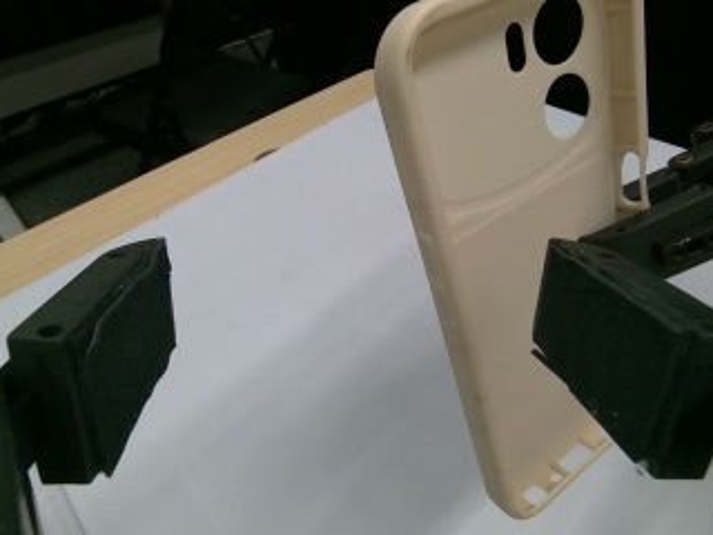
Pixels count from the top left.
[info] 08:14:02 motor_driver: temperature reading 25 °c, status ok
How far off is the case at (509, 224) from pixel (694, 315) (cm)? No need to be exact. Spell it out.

seven centimetres

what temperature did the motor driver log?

the motor driver logged 25 °c.

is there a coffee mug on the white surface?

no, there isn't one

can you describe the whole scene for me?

two dark gripper fingers frame a white tabletop with a light wooden edge. a beige phone case with camera cutouts stands tilted on the right, near some black mechanical parts. the background beyond the table is dark.

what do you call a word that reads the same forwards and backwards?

a palindrome

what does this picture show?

a cream-colored phone case held upright over a white-topped table, with black gripper jaws on either side of the view.

